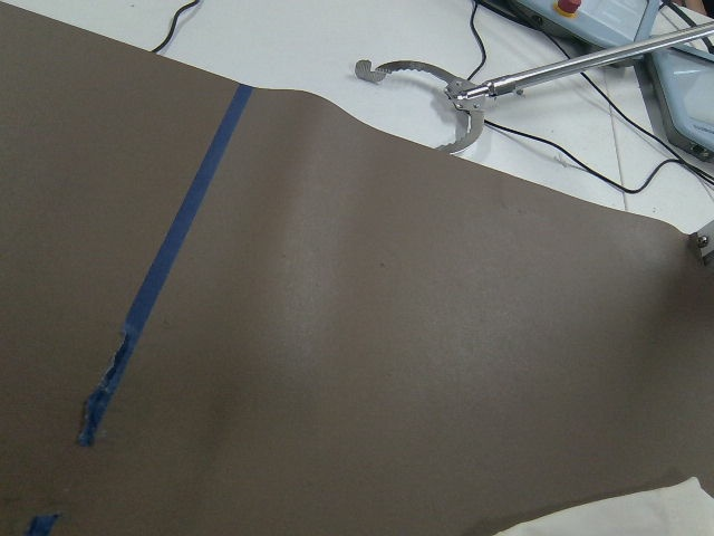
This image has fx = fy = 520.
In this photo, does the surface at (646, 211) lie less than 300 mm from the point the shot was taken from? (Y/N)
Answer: N
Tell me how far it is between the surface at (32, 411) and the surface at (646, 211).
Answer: 608 mm
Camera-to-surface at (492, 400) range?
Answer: 294 mm
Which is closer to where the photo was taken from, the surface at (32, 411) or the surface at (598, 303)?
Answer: The surface at (32, 411)
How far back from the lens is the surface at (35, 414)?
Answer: 230 mm
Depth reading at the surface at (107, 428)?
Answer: 235 mm
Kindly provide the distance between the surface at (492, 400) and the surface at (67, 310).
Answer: 230 mm
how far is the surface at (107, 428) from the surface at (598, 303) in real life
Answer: 306 mm
